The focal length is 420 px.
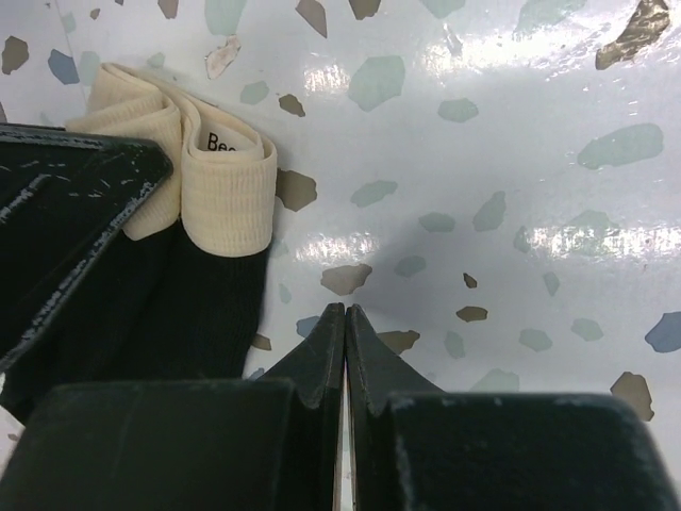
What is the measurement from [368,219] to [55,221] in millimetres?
94

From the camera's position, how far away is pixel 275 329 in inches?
6.96

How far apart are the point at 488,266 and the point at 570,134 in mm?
47

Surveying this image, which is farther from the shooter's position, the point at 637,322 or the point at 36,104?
the point at 36,104

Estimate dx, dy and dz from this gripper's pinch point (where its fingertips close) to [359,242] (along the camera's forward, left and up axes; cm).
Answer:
(0.3, -0.5, 2.5)

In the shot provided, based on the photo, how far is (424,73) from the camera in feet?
0.42

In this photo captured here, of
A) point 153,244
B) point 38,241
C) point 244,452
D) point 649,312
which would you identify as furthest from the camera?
point 153,244

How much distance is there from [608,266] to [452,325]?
0.05 meters

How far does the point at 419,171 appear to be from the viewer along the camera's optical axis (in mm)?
137

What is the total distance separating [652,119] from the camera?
113 millimetres

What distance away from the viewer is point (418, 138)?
0.439 feet

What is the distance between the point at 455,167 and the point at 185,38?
4.14 inches

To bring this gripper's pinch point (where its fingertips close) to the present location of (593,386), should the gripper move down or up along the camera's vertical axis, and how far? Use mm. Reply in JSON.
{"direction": "down", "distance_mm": 25}

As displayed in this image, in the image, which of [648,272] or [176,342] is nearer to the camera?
[648,272]

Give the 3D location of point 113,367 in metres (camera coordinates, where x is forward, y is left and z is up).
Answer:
(0.194, 0.110, -0.049)

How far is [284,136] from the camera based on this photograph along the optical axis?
5.81 inches

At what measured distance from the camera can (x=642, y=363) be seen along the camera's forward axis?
0.14 meters

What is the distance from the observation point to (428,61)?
4.94 inches

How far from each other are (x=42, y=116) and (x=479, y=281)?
193 mm

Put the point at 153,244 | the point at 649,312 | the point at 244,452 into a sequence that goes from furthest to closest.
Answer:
1. the point at 153,244
2. the point at 649,312
3. the point at 244,452

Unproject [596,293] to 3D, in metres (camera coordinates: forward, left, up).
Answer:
(0.133, -0.079, -0.010)

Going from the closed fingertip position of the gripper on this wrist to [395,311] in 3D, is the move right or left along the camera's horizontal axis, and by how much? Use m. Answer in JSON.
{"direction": "right", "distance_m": 0.019}

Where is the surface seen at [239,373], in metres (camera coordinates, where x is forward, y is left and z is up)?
(0.188, 0.049, -0.050)

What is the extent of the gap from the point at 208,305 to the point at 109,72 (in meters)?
0.09

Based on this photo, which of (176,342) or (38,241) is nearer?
(38,241)

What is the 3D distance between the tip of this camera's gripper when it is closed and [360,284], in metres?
0.01

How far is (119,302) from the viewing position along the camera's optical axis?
0.18m
